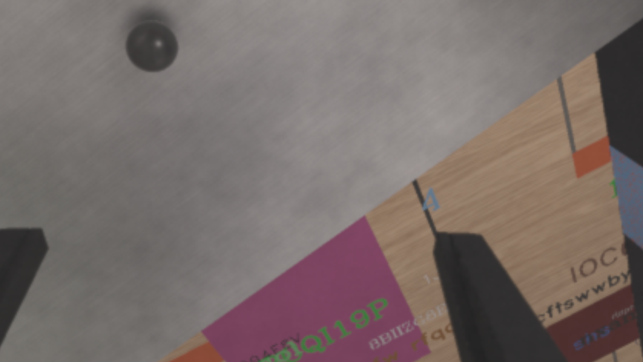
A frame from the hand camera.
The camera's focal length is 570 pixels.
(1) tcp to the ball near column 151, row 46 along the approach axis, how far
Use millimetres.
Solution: About 187 mm along the axis.
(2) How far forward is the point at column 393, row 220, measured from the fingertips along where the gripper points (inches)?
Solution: 9.2 in from the fingertips.
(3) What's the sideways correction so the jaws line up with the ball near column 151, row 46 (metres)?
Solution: Something like 0.066 m to the left.
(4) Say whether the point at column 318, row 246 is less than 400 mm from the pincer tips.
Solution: yes
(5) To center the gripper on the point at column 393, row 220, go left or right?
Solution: The point at column 393, row 220? right.
